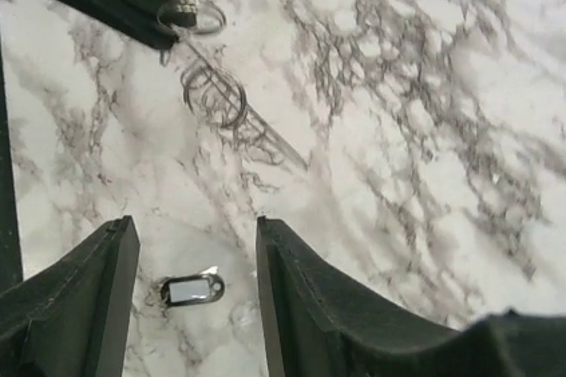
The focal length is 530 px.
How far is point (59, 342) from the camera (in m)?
0.082
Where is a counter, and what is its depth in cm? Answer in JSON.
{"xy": [451, 173], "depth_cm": 44.9}
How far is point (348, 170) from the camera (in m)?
0.453
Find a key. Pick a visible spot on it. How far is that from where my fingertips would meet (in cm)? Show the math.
Where the fingertips would meet: at (193, 231), depth ≈ 14.9 cm
Key: at (193, 290), depth ≈ 39.8 cm
Forward = object depth - fingertip depth = 39.8 - 14.9 = 24.9 cm
Right of the fingertips ≈ -1.0 cm
Down from the fingertips ≈ 7.8 cm
Distance = √(forward² + right² + down²) = √(24.9² + (-1.0)² + 7.8²) = 26.1 cm
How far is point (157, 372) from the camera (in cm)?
37.1
